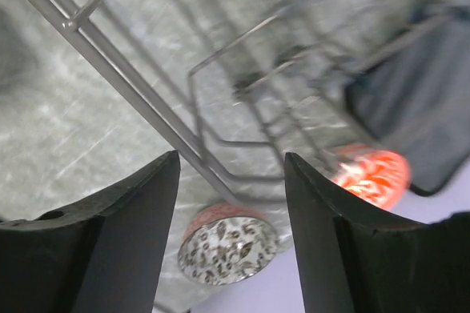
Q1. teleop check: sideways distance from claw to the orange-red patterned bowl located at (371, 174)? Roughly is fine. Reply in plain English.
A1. Centering the tool tip on the orange-red patterned bowl located at (371, 174) calls for a sideways translation of 7in to the right.

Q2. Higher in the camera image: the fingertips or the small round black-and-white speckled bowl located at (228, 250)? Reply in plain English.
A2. The fingertips are higher in the camera image.

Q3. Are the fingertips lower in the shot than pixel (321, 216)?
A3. No.

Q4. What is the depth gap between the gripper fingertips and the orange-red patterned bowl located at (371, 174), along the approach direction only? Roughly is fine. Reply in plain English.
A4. The along-axis distance from the fingertips to the orange-red patterned bowl located at (371, 174) works out to 5in.

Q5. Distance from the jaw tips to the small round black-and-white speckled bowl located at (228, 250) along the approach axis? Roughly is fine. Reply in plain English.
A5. Along where the gripper points, the separation between its tips and the small round black-and-white speckled bowl located at (228, 250) is 2in.

